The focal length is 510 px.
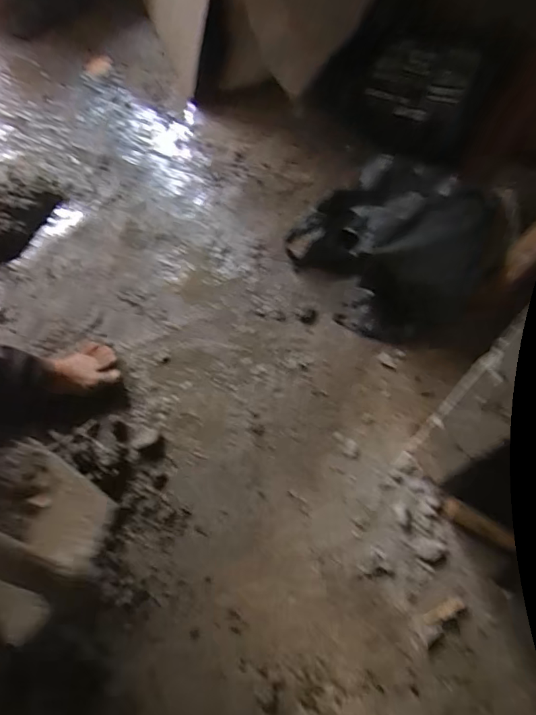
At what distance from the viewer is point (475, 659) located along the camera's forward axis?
2.339ft

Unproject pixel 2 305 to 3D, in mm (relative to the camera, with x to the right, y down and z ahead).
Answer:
(-540, -106, 1040)

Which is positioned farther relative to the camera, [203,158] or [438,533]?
[203,158]

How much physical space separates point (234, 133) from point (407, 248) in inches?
20.57

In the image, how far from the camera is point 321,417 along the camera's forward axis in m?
0.879

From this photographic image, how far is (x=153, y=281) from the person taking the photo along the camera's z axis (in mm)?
1024

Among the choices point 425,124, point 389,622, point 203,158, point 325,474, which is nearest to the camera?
point 389,622

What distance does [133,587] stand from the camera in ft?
2.667

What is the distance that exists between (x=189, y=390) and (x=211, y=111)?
652mm

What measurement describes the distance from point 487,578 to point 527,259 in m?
0.480

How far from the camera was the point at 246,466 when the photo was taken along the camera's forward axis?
0.872 m

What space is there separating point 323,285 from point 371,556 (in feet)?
1.557

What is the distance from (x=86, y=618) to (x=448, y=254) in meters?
0.799

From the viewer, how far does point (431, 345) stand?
0.874m

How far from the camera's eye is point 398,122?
3.182 feet

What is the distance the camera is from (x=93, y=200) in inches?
44.34

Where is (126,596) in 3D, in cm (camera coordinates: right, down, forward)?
(-22.4, 37.7, 80.8)

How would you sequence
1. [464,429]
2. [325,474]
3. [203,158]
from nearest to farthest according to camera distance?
[464,429] → [325,474] → [203,158]

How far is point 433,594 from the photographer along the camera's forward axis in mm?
751

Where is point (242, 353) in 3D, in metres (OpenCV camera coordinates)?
(-0.047, -0.008, 0.948)

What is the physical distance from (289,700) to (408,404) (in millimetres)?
476

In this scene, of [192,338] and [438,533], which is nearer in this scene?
[438,533]

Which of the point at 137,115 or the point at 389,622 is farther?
the point at 137,115
